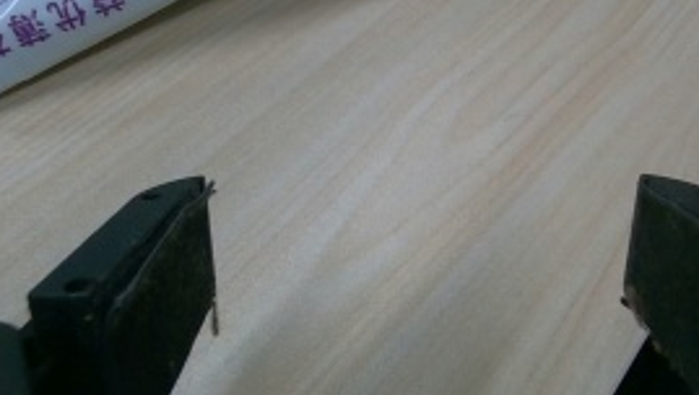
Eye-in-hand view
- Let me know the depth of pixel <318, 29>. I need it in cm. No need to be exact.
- about 17 centimeters
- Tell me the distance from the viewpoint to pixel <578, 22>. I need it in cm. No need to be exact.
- about 17 centimeters
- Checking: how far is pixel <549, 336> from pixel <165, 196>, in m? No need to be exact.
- about 0.09 meters
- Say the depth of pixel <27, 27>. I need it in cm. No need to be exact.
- about 14 centimeters
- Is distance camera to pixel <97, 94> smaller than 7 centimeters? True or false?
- false
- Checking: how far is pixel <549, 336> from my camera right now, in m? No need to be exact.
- about 0.13 meters
